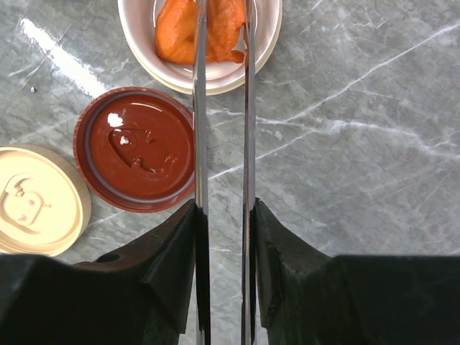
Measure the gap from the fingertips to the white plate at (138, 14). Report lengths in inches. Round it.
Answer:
6
